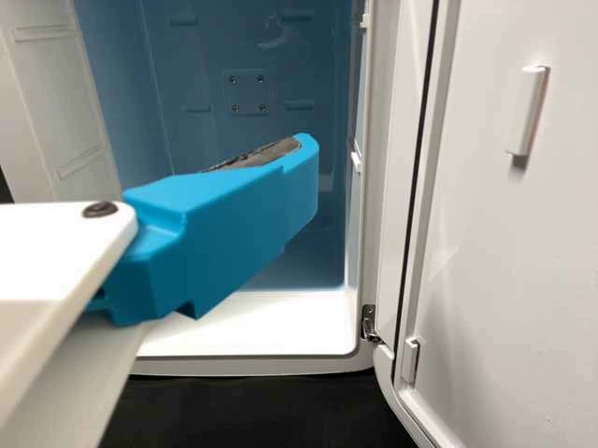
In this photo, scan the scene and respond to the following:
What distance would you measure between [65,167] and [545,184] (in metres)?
0.291

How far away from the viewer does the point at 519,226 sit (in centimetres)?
17.8

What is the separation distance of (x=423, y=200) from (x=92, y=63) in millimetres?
289

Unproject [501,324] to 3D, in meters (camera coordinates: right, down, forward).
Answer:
(0.101, 0.049, 0.201)

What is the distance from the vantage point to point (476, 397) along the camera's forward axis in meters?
0.229

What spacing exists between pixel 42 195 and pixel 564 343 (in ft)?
1.013

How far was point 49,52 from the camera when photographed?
0.912ft

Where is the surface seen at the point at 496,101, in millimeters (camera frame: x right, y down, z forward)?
(86, -53, 177)

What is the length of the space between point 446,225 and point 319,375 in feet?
0.636

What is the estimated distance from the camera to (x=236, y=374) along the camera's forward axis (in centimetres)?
35.3

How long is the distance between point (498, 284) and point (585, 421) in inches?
2.51

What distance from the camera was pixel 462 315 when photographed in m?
0.226

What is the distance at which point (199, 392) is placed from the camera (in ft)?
1.135

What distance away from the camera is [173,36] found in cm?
41.7

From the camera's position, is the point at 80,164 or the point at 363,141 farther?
the point at 80,164

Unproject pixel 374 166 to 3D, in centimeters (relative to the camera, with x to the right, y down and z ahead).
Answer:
(5.1, -3.7, 26.2)

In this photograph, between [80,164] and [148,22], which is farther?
[148,22]

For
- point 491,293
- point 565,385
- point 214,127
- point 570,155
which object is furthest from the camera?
point 214,127

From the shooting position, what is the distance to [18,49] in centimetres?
25.1

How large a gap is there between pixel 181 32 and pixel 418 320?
356mm

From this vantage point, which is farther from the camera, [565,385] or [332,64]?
[332,64]

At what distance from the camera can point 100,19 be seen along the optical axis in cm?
35.4

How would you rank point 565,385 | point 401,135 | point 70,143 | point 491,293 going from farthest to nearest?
point 70,143
point 401,135
point 491,293
point 565,385
